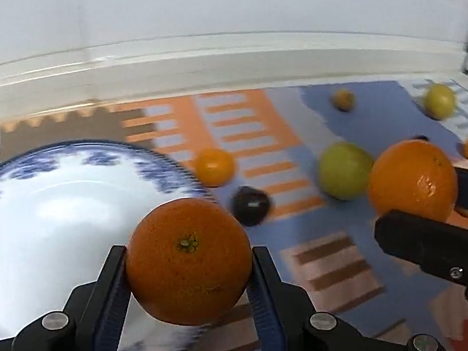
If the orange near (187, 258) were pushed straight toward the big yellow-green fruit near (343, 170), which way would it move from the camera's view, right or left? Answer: Right
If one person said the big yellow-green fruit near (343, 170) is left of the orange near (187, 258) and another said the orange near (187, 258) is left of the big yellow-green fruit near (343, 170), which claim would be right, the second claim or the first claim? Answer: The second claim
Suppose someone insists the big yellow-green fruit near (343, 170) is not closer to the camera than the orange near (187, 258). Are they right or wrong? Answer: Right
